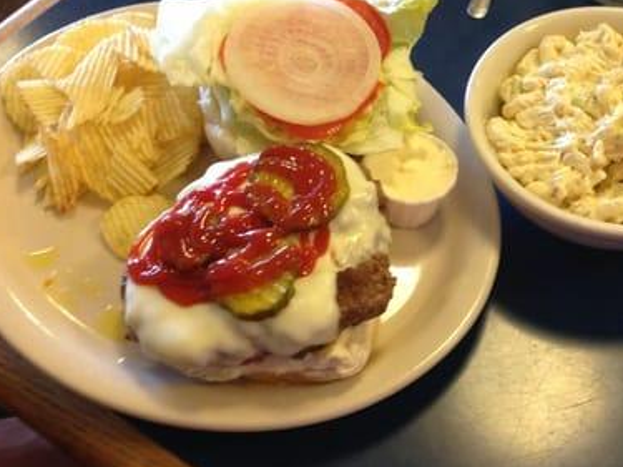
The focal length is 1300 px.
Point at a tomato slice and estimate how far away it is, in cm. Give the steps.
Position in the image: (321, 127)
Edge pixels: (271, 125), (382, 88)
Size in pixels = √((382 - 271)² + (125 - 88)²) = 117 px
True size ≈ 5.7 cm
Depth = focal length × true size / size in pixels = 1300 × 5.7 / 117 = 63.3 cm
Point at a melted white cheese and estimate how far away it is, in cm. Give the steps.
Position in the image: (278, 329)
Edge pixels: (148, 353), (387, 226)
Size in pixels = √((387 - 148)² + (353 - 226)²) = 271 px
True size ≈ 11.6 cm
Depth = focal length × true size / size in pixels = 1300 × 11.6 / 271 = 55.6 cm
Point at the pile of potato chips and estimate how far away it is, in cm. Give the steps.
Position in the image: (100, 113)
Edge pixels: (10, 62), (188, 165)
Size in pixels = √((188 - 10)² + (165 - 62)²) = 206 px
True size ≈ 10.5 cm
Depth = focal length × true size / size in pixels = 1300 × 10.5 / 206 = 66.3 cm
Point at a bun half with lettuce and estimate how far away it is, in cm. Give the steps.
Position in the image: (299, 62)
Edge pixels: (156, 58), (419, 75)
Size in pixels = √((419 - 156)² + (75 - 58)²) = 264 px
True size ≈ 13.1 cm
Depth = focal length × true size / size in pixels = 1300 × 13.1 / 264 = 64.5 cm
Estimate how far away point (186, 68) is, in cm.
64.5
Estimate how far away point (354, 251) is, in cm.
58.1
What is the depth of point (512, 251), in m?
0.651
